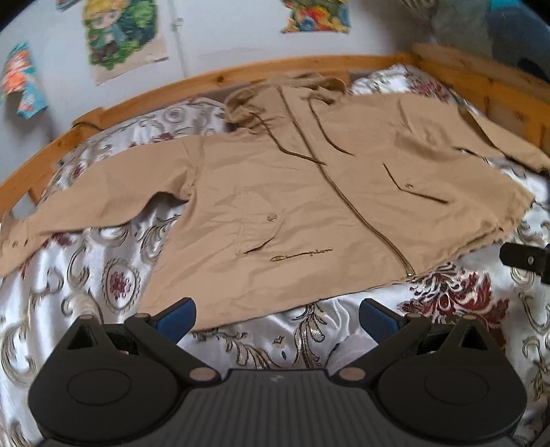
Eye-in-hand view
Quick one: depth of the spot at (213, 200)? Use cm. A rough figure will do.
48 centimeters
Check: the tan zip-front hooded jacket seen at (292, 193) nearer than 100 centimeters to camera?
yep
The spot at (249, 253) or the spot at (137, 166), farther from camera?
the spot at (137, 166)
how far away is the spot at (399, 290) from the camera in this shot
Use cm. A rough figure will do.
26 centimeters
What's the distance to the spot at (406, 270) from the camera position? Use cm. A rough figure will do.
28 centimeters
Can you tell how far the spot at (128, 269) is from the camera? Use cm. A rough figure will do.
36 centimeters
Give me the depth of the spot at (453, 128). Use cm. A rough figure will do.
49 centimeters
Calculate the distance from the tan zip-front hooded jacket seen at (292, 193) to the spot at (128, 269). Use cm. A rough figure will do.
32 centimeters
